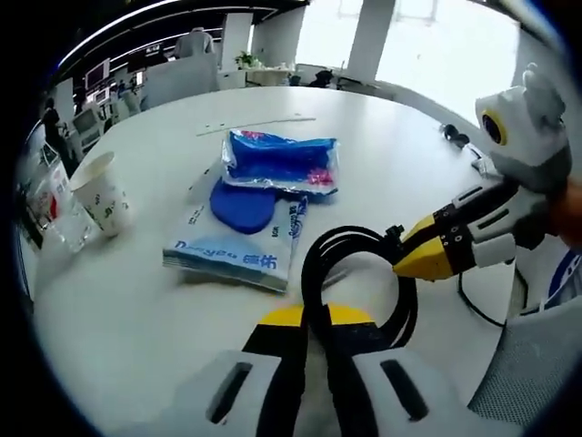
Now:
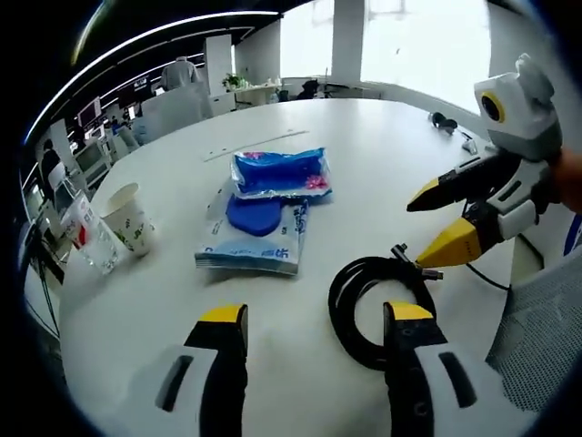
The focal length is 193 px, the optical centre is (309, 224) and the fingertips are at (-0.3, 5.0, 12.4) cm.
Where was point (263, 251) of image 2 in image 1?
[246, 255]
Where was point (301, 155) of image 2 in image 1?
[307, 143]
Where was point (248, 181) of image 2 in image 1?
[241, 164]
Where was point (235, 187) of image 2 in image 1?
[224, 169]
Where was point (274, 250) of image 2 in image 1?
[259, 256]
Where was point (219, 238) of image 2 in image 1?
[196, 231]
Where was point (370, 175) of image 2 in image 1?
[379, 179]
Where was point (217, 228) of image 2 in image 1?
[196, 217]
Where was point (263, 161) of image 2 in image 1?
[262, 143]
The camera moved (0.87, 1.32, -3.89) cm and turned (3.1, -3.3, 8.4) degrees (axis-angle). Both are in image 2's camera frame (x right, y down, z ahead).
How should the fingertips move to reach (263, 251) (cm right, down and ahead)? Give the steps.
Same point in image 1: (246, 255)
Lens distortion: small
Without the rotation = (246, 255) rotated by (-3.1, 3.3, -8.4) degrees = (263, 273)
Parallax in y = 273 − 251 = 22 px
Pixels from centre = 273 − 224 = 49 px
Depth = (focal length × move down − pixels from centre × move ahead) / parallax = (193 × 1.32 − 49 × (-3.89)) / 22 = (254.76 − (-190.61)) / 22 = 445.37 / 22 = 20.2 cm
Right of the camera ≈ -5.0 cm
Down from the camera ≈ 3.0 cm
Offset = (right, down, depth) − fingertips = (-5.0, 3.0, 20.2) − (-0.3, 5.0, 12.4) = (-4.7, -2.0, 7.8) cm
Between the fingers? no
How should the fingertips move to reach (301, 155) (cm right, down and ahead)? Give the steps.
Same point in image 1: (307, 143)
Lens distortion: small
Without the rotation = (307, 143) rotated by (-3.1, 3.3, -8.4) degrees = (307, 155)
Parallax in x = 307 − 301 = 6 px, too small to triangulate
Estimated depth ≈ 26.3 cm
Right of the camera ≈ -1.1 cm
Down from the camera ≈ -9.9 cm
Offset = (right, down, depth) − fingertips = (-1.1, -9.9, 26.3) − (-0.3, 5.0, 12.4) = (-0.8, -14.9, 13.9) cm
Between the fingers? no
